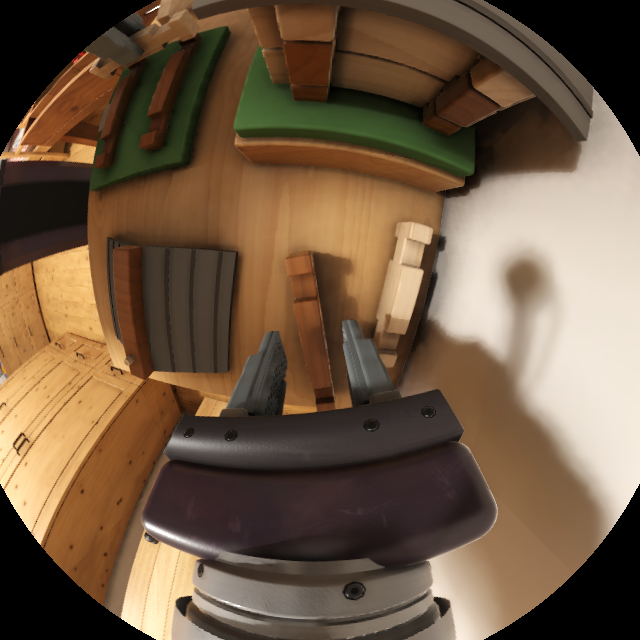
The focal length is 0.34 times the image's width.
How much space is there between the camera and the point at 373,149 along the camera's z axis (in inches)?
4.26

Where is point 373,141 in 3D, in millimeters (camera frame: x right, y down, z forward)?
(32, -107, 96)

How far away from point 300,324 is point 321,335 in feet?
0.065

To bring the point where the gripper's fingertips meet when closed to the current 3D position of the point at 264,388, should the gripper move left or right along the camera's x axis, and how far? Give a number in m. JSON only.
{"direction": "left", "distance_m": 0.021}

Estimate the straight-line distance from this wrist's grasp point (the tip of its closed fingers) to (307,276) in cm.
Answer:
5.2

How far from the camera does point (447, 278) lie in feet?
0.557

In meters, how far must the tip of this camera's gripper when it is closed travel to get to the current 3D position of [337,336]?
0.070

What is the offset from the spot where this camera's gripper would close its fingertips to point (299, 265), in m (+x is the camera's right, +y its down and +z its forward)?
(-0.010, -0.056, 0.002)

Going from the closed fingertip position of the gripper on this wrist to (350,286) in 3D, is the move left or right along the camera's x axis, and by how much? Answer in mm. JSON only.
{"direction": "right", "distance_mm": 33}

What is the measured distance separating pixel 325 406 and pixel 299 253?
15.1cm

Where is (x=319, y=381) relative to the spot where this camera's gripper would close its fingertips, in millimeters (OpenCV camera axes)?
(4, 42, 45)

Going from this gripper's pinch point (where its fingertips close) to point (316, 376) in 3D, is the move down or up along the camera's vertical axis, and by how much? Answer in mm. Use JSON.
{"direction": "down", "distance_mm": 36}

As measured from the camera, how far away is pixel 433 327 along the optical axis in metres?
0.189

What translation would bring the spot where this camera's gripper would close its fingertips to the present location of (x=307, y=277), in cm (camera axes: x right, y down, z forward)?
(-0.5, -4.9, 1.5)

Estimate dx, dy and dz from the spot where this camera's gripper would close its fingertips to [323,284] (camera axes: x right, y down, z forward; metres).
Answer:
(0.008, -0.049, 0.044)

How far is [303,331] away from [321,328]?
15mm

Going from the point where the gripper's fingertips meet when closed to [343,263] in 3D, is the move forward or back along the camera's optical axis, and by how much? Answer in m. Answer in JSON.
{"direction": "forward", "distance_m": 0.037}

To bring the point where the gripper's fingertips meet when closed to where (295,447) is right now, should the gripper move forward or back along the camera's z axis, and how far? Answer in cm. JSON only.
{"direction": "back", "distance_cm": 10.0}

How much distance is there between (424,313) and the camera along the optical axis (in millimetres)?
209

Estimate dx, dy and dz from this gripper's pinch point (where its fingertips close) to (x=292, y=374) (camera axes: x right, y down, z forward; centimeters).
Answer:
(-2.6, 4.5, 8.5)
